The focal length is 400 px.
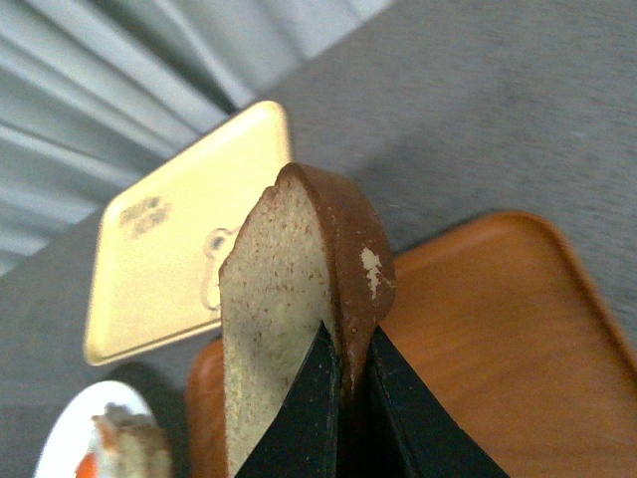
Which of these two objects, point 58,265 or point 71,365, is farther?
point 58,265

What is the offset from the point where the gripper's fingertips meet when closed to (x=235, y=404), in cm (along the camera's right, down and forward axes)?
(-4.3, 4.4, 6.4)

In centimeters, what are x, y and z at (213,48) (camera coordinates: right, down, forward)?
(-10.5, -19.5, 39.2)

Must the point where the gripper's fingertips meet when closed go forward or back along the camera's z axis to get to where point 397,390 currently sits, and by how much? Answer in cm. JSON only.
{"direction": "back", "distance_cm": 2.7}

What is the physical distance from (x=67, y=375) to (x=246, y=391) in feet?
1.470

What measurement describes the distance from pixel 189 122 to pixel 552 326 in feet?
1.409

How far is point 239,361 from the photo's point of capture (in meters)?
0.164

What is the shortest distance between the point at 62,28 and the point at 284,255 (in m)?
0.374

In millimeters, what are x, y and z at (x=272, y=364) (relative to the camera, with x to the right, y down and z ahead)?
(-15, 40, 131)

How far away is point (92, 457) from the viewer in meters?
0.341

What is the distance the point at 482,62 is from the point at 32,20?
381mm

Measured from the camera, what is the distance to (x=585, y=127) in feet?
0.791

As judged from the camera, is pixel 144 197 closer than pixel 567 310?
No

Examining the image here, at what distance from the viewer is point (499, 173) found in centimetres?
26.2

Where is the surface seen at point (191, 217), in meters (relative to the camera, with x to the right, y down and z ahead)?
(-0.141, -0.029, 0.440)

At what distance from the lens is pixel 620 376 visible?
0.191 meters

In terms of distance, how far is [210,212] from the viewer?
424 mm

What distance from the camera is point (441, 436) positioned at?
6.3 cm

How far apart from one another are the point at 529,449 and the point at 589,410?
36 millimetres

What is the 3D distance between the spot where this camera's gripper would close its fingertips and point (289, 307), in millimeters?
23

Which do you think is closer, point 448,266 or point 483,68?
point 448,266

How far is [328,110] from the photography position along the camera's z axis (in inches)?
14.74

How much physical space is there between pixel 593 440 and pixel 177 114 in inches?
18.58

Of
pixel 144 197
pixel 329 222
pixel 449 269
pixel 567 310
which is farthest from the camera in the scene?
pixel 144 197

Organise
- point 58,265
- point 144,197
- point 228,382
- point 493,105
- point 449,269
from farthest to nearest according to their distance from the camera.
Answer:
point 58,265 → point 144,197 → point 493,105 → point 449,269 → point 228,382

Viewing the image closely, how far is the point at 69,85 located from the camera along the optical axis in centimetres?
39.3

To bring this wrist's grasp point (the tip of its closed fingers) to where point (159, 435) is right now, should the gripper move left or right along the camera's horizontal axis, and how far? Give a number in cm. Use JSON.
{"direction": "left", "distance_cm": 12.8}
